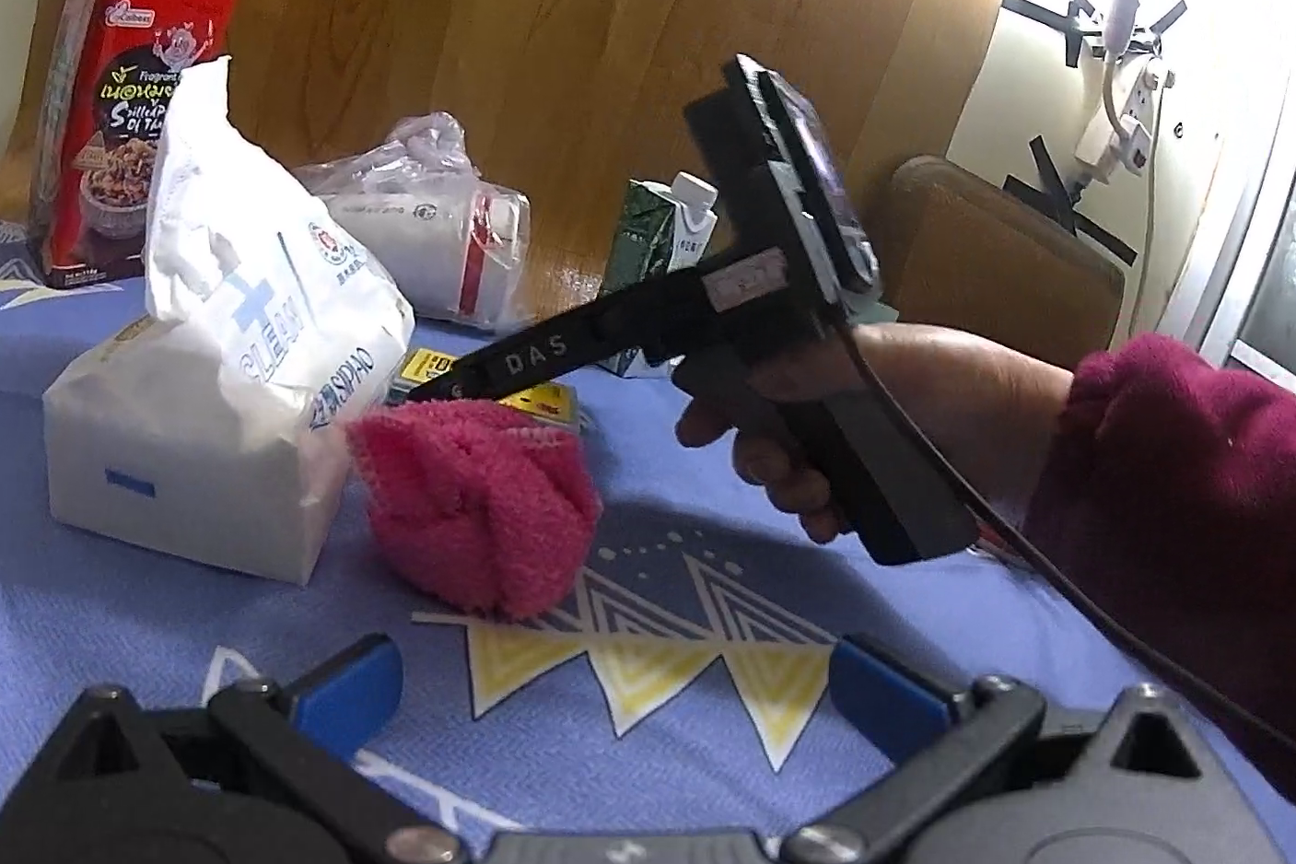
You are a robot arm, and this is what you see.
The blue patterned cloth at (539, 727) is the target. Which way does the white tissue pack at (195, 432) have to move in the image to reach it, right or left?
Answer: right
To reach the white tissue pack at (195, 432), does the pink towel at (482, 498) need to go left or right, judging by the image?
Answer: left
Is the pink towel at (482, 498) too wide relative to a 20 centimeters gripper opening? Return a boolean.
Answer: false
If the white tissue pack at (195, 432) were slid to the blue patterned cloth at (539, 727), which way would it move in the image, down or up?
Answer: down
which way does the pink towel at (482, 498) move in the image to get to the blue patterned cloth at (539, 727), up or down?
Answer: down
